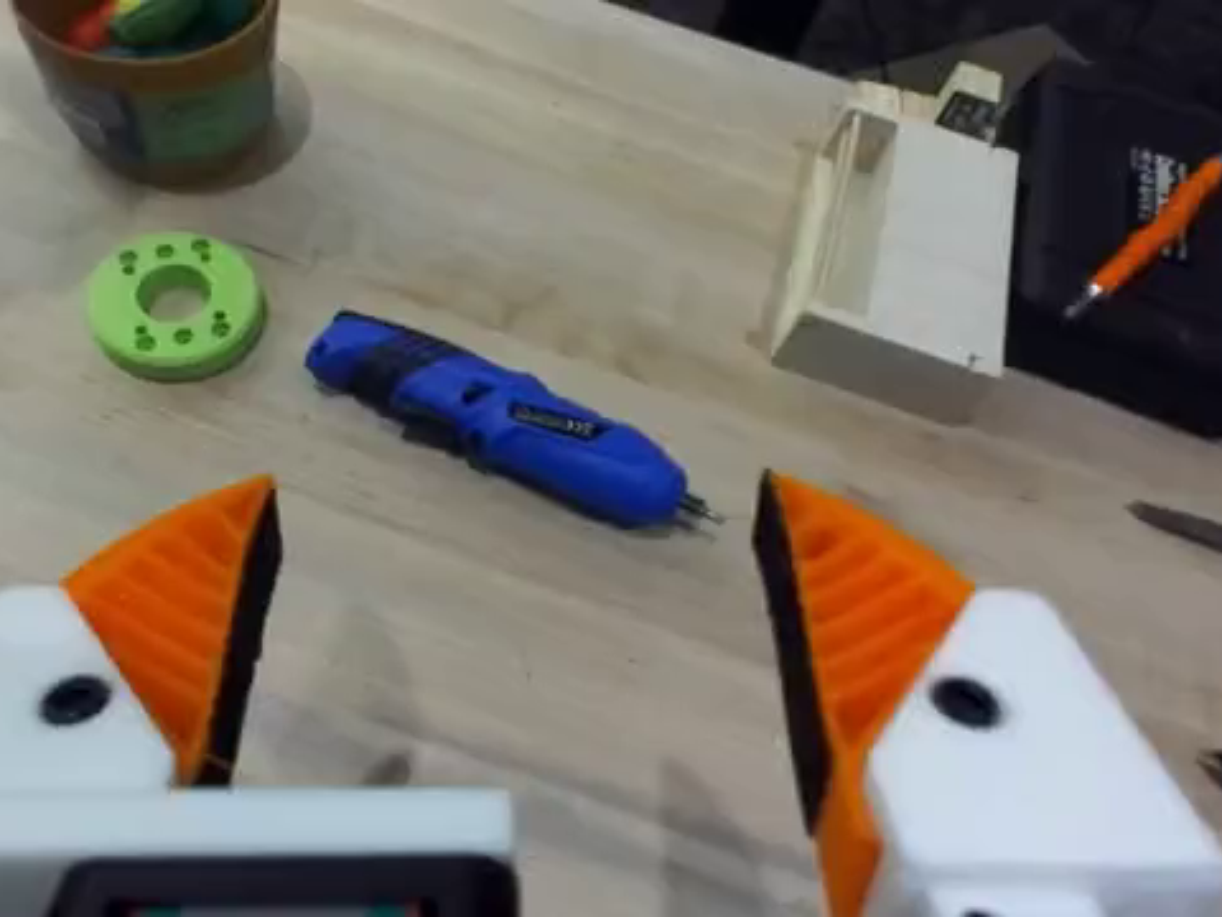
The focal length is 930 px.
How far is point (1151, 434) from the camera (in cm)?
55.8
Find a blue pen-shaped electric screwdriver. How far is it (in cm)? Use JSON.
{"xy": [472, 406], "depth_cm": 46.4}
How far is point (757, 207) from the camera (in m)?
0.606
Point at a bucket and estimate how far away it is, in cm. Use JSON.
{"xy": [166, 115], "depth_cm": 49.6}
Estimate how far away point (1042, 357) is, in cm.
54.9
